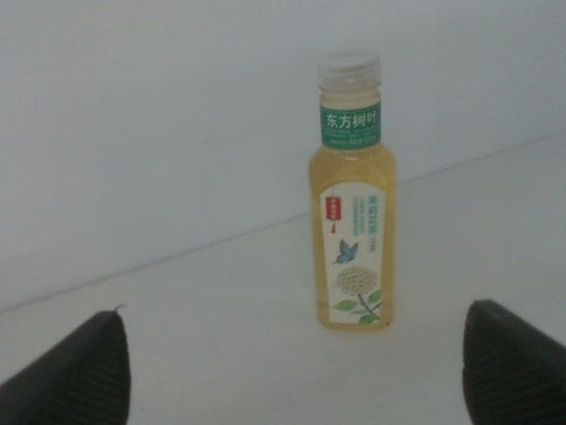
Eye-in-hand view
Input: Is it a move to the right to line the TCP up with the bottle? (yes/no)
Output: Yes.
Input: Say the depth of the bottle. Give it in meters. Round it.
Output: The picture puts the bottle at a depth of 0.37 m.
